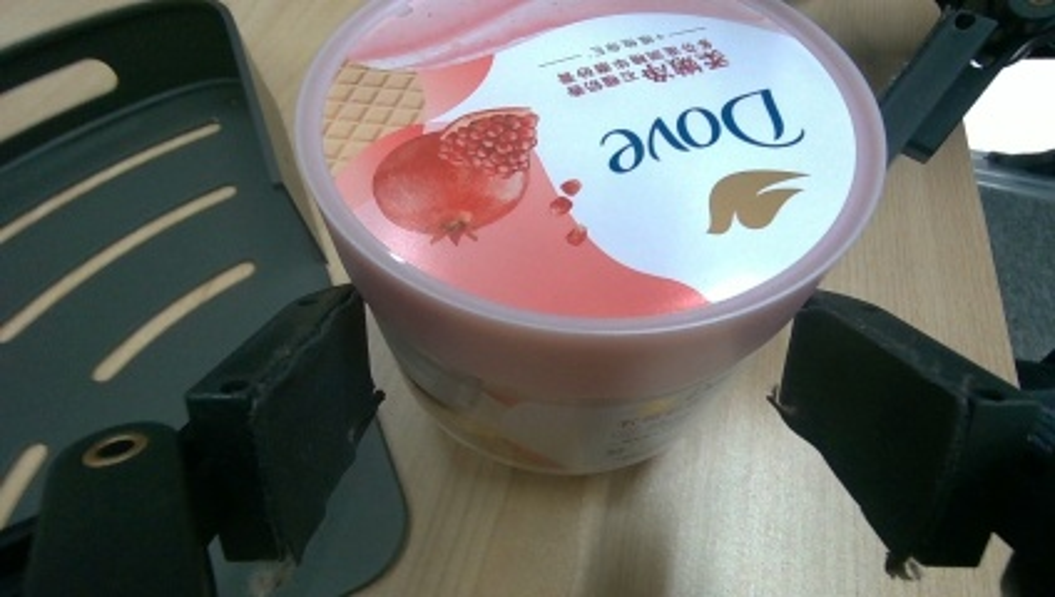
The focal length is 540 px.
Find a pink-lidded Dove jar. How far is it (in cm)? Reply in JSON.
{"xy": [595, 165], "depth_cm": 7.4}
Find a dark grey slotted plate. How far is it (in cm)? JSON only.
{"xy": [165, 43], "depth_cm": 21.4}
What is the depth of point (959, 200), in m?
0.197
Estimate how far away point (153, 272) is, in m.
0.185
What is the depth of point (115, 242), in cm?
19.2
